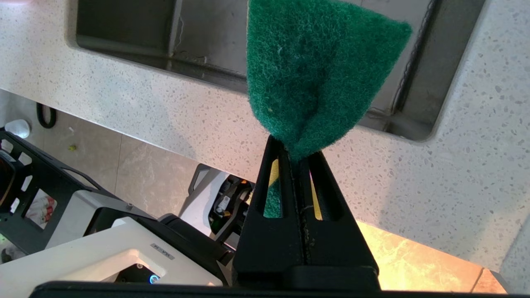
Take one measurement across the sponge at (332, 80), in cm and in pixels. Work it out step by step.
Actual size ≈ 5.1 cm
Opposite edges: (246, 80), (385, 80)
Size in the image = 385 - 246 = 139 px
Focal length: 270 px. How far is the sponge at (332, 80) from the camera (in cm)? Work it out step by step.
Depth = focal length * actual size / size in the image = 270 * 5.1 / 139 = 9.9 cm
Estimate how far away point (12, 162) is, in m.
0.461
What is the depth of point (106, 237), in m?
0.364
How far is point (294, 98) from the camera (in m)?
0.100
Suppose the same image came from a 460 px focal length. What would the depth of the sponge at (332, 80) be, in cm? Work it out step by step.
Depth = focal length * actual size / size in the image = 460 * 5.1 / 139 = 16.9 cm
